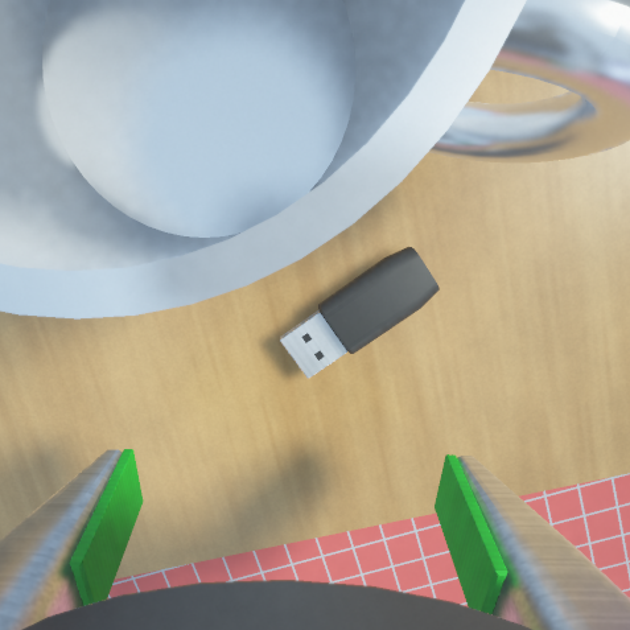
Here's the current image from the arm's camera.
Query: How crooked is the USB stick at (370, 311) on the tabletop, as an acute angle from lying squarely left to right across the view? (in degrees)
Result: 35°
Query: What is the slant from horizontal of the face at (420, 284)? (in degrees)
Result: 7°
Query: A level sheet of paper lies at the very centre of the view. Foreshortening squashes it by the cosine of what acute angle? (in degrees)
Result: 9°
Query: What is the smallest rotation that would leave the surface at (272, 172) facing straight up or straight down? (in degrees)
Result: 0°
